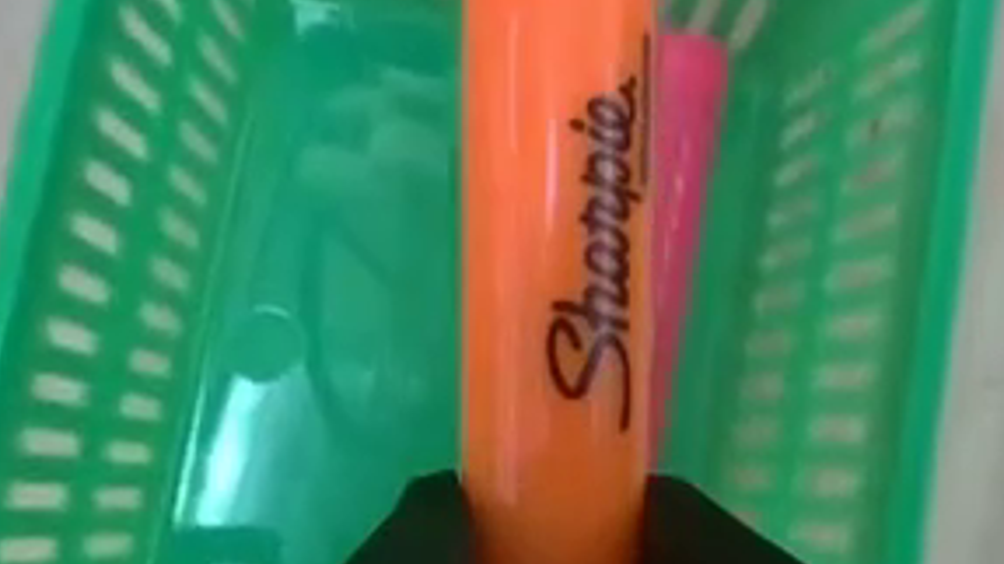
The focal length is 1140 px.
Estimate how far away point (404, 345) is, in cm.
18.9
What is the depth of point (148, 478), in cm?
17.9
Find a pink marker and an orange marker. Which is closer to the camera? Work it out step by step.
Pink marker: at (694, 54), depth ≈ 17.6 cm
Orange marker: at (543, 264), depth ≈ 9.7 cm
Compare the depths: 9.7 < 17.6
Closer: orange marker
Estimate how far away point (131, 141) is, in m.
0.156
